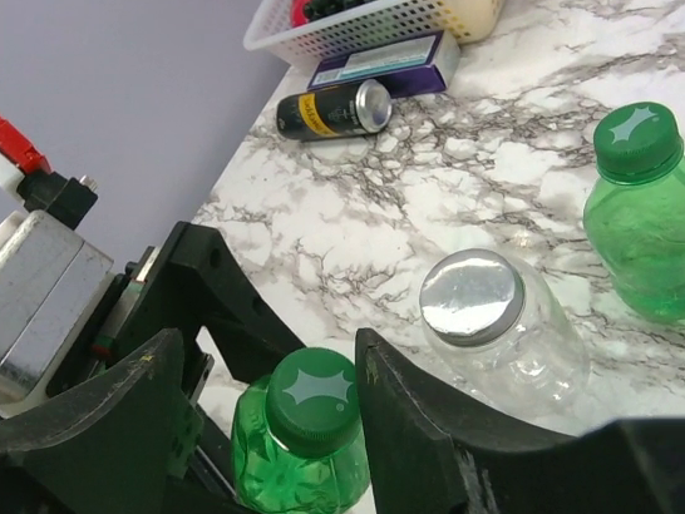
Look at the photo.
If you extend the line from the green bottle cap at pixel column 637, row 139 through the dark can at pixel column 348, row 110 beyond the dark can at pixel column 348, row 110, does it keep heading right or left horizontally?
left

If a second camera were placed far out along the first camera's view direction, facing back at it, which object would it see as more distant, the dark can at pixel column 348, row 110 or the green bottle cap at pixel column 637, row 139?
the green bottle cap

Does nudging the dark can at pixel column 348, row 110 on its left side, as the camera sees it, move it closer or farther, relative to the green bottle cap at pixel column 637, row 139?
closer

